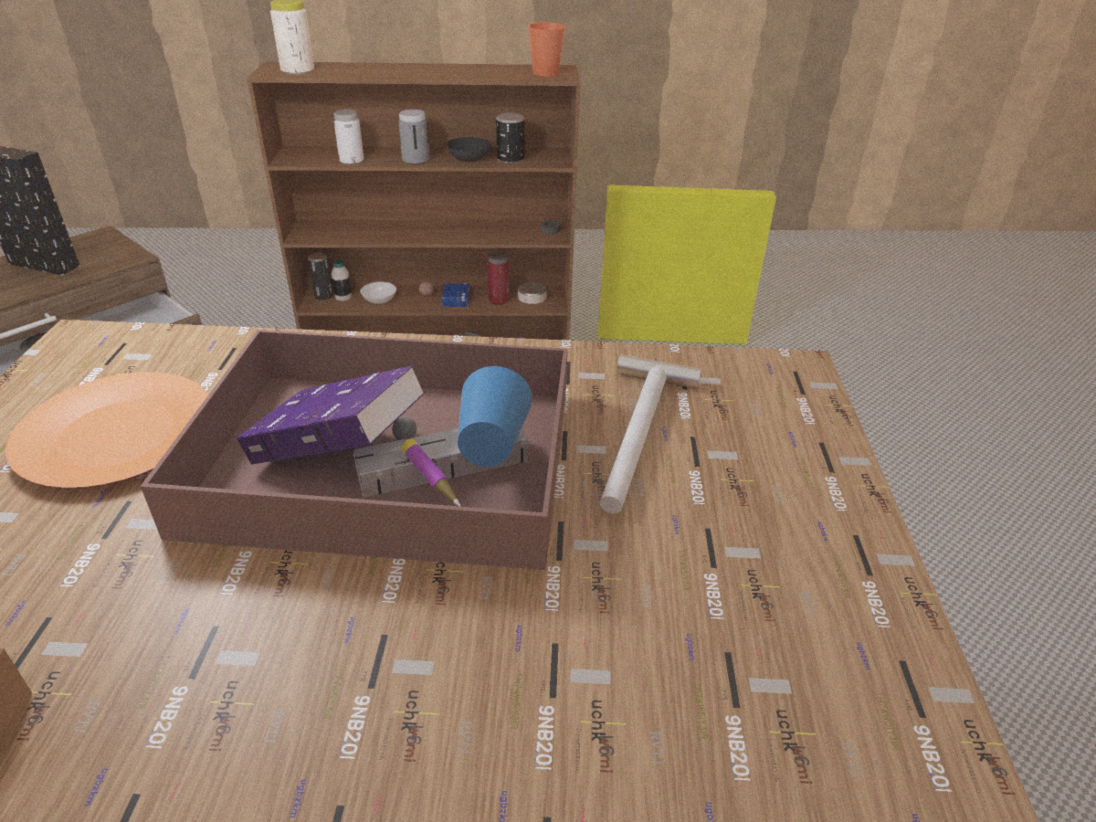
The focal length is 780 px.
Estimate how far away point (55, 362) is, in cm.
107.1
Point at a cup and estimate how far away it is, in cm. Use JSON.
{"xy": [492, 415], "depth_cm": 80.7}
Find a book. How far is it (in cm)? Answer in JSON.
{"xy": [332, 416], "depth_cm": 81.5}
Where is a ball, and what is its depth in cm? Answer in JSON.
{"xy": [404, 428], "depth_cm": 92.5}
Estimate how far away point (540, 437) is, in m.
0.954
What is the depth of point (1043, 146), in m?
3.162
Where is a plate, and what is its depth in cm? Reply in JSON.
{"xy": [103, 429], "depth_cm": 94.9}
